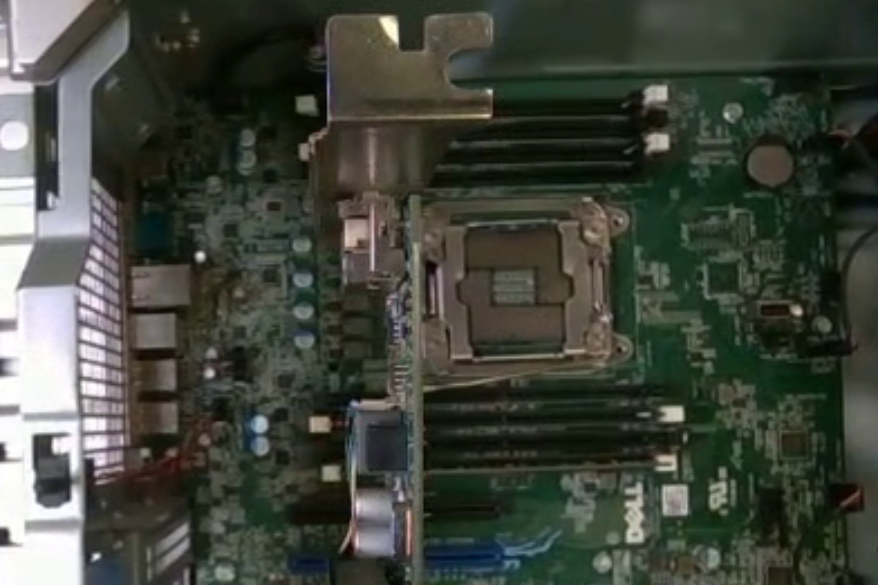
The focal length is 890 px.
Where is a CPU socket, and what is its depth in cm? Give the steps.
Location: (520, 272)
Endpoints: (524, 198), (527, 370)
Apparent size = √((527 − 524)² + (370 − 198)²) = 172 px
Real size ≈ 7.5 cm
Distance from the camera = focal length × real size / apparent size = 890 × 7.5 / 172 = 38.8 cm
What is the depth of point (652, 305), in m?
0.383
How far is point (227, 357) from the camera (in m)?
0.384
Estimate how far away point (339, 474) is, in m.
0.364
